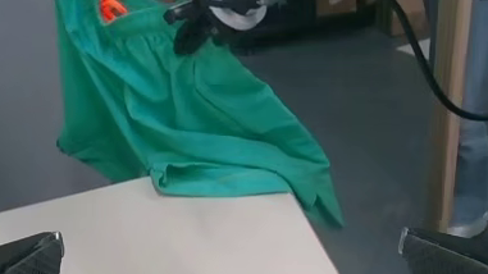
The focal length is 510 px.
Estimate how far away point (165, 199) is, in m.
0.561
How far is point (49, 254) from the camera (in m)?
0.098
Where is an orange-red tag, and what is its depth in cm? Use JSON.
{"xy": [109, 5], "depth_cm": 55.9}
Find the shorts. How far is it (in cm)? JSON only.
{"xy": [167, 110], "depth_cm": 59.1}
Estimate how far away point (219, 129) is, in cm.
58.1
